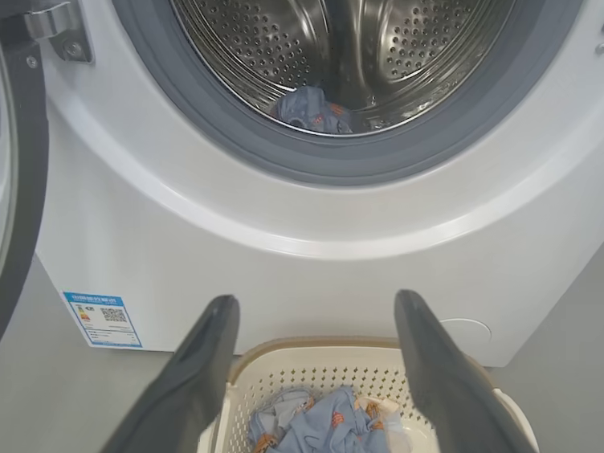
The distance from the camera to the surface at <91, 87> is 304 mm.
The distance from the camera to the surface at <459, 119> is 314 mm.
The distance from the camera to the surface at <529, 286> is 412 mm.
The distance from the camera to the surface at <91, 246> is 393 mm.
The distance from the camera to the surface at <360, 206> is 372 mm.
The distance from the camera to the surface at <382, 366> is 433 mm.
